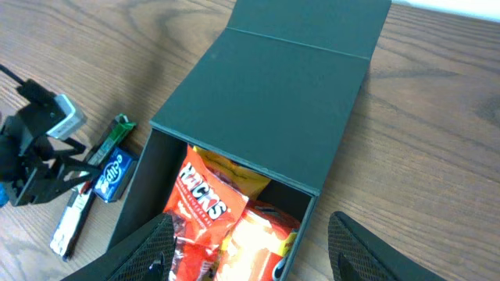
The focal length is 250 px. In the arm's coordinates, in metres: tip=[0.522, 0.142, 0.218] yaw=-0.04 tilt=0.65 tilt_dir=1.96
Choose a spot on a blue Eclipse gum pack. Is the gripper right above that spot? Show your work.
Blue Eclipse gum pack: at (113, 179)
Where the gripper would land: (304, 195)
Offset right in the image ~ -0.271 m
Offset up in the image ~ 0.016 m
Image right, in the arm's axes = (cos(yaw), sin(yaw)) = (cos(-0.04), sin(-0.04)) = (0.999, -0.040)
Image up, in the arm's axes = (-sin(yaw), cos(yaw)) = (0.040, 0.999)
Move = offset right * image right + offset up * image up = -0.271 * (0.999, -0.040) + 0.016 * (0.040, 0.999) = (-0.270, 0.027) m
New position = tip + move = (0.522, 0.142) + (-0.270, 0.027) = (0.252, 0.169) m
Length of the move = sqrt((-0.270)**2 + 0.027**2) = 0.271 m
Lined up (within 0.02 m)? 0.271 >= 0.02, so no
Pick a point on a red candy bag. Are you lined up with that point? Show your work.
Red candy bag: at (205, 205)
Where the gripper would land: (304, 195)
Offset right in the image ~ -0.099 m
Offset up in the image ~ -0.009 m
Image right, in the arm's axes = (cos(yaw), sin(yaw)) = (cos(-0.04), sin(-0.04)) = (0.999, -0.040)
Image up, in the arm's axes = (-sin(yaw), cos(yaw)) = (0.040, 0.999)
Move = offset right * image right + offset up * image up = -0.099 * (0.999, -0.040) + (-0.009) * (0.040, 0.999) = (-0.099, -0.005) m
New position = tip + move = (0.522, 0.142) + (-0.099, -0.005) = (0.423, 0.137) m
Length of the move = sqrt((-0.099)**2 + (-0.005)**2) = 0.099 m
Lined up (within 0.02 m)? 0.099 >= 0.02, so no
